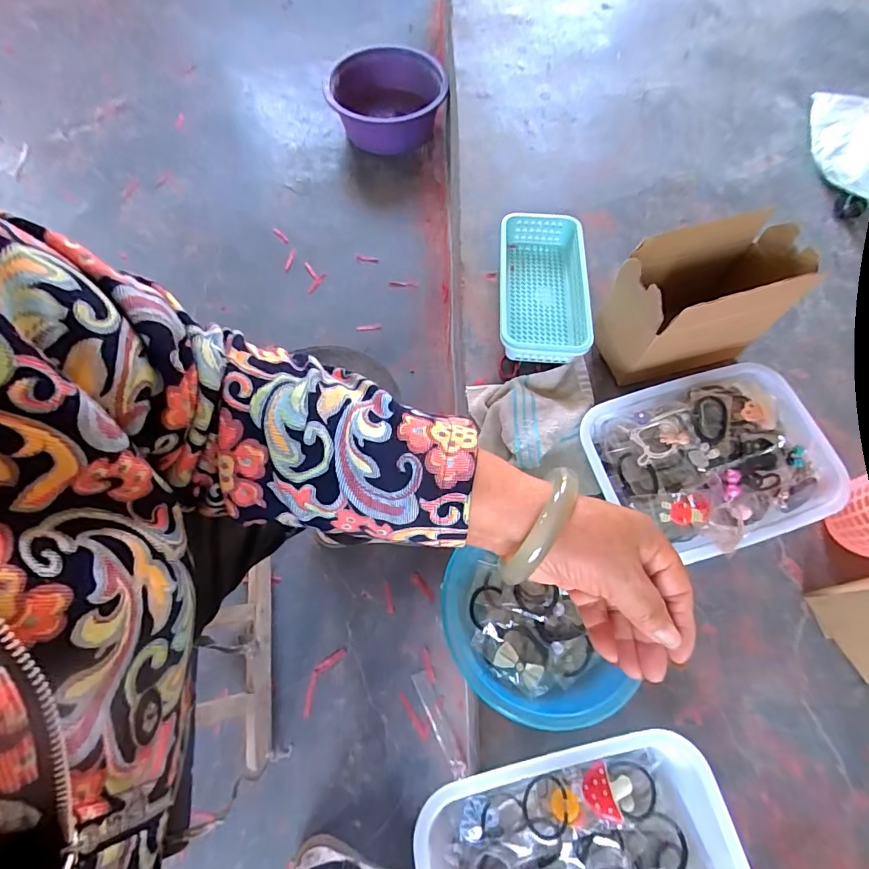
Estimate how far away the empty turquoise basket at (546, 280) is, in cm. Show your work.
Edge pixels: (546, 214), (546, 363)
Actual size ≈ 23.0 cm
Size in the image = 363 - 214 = 149 px
Focal length ≈ 460 px
Depth = focal length * actual size / size in the image = 460 * 23.0 / 149 = 71.0 cm
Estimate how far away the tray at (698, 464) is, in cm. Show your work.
Edge pixels: (602, 495), (817, 424)
Actual size ≈ 27.5 cm
Size in the image = sqrt((817 - 602)^2 + (495 - 424)^2) = 226 px
Depth = focal length * actual size / size in the image = 460 * 27.5 / 226 = 56.0 cm
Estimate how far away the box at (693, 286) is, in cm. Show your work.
Edge pixels: (594, 325), (819, 264)
Actual size ≈ 30.7 cm
Size in the image = sqrt((819 - 594)^2 + (325 - 264)^2) = 233 px
Depth = focal length * actual size / size in the image = 460 * 30.7 / 233 = 60.6 cm
